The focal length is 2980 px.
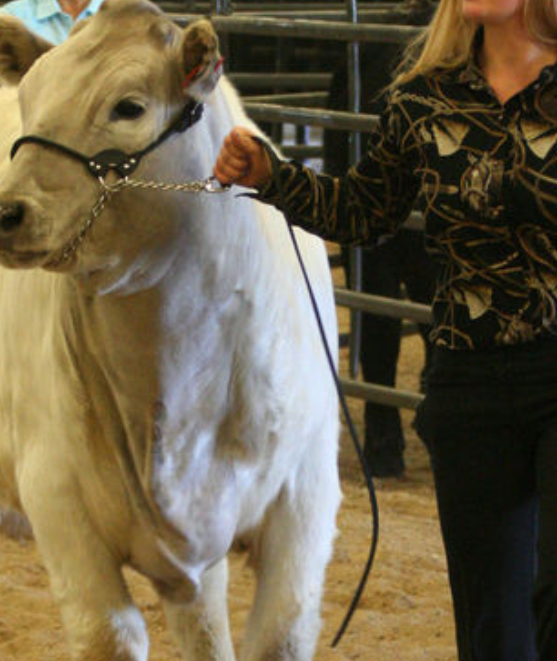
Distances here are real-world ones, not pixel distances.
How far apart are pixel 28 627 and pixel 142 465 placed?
2.95m

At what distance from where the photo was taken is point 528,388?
486 cm

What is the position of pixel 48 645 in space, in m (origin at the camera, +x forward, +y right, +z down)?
(8.01, -0.62, 0.85)

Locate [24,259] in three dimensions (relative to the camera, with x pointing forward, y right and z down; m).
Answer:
(4.80, -0.41, -0.11)

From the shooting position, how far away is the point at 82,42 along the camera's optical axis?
5.04m

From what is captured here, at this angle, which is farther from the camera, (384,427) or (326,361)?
(384,427)

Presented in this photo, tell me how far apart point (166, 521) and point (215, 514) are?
0.34 ft

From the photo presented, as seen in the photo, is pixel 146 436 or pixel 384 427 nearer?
pixel 146 436

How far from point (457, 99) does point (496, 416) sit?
529mm

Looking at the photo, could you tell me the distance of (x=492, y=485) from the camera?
16.4ft

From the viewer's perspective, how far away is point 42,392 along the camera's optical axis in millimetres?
5698

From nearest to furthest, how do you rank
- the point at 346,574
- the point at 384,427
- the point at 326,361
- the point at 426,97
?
the point at 426,97 < the point at 326,361 < the point at 346,574 < the point at 384,427

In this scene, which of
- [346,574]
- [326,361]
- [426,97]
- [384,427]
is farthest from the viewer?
[384,427]

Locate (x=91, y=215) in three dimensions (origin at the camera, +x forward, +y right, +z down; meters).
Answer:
(4.89, -0.31, -0.19)

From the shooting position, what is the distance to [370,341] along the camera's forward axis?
1169cm

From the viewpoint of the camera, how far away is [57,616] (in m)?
8.36

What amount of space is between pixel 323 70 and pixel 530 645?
1233 centimetres

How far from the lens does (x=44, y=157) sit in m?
4.88

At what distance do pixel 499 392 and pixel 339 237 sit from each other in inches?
18.6

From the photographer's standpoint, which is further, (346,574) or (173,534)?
(346,574)

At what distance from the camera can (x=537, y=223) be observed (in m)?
4.75

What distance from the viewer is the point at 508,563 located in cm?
506

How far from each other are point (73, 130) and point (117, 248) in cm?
22
